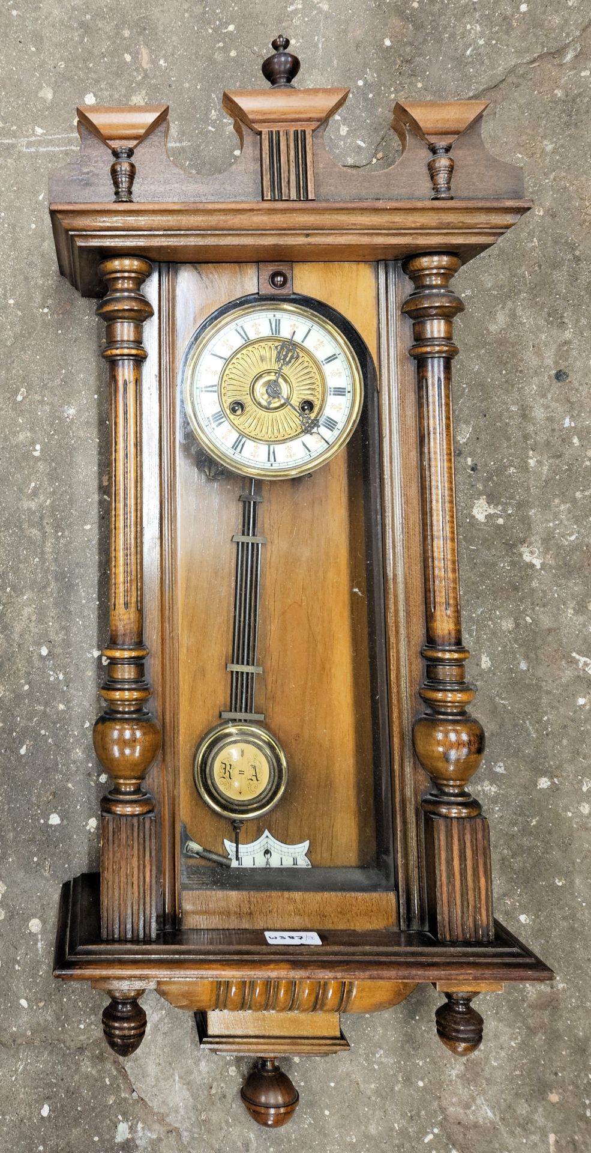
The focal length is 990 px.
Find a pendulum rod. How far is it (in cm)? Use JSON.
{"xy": [245, 610], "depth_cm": 89.6}
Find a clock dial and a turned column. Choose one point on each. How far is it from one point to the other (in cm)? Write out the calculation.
Clock dial: pixel (272, 388), depth: about 89.1 cm
Turned column: pixel (444, 635), depth: about 86.2 cm
Difference across the image: about 26.8 cm
Depth difference = 89.1 - 86.2 = 2.9 cm
Straight-line distance = sqrt(difference across the image^2 + depth difference^2) = sqrt(26.8^2 + 2.9^2) = 27.0 cm
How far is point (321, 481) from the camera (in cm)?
90.4
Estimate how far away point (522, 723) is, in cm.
104.4
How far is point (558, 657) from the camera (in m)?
1.048
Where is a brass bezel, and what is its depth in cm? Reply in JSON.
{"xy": [280, 469], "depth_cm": 88.9}
